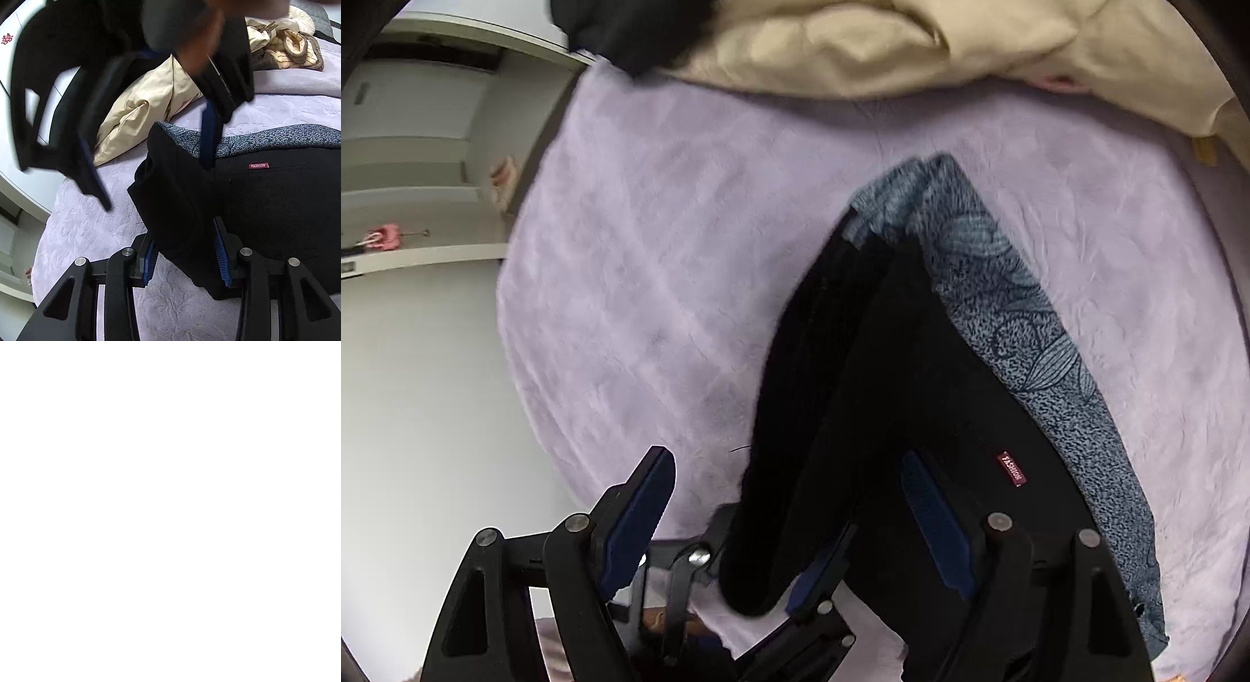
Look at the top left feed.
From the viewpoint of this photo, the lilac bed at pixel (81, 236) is 209 millimetres away.
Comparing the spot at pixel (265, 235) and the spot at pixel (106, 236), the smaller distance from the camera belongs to the spot at pixel (265, 235).
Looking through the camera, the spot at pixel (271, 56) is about 273 millimetres away.
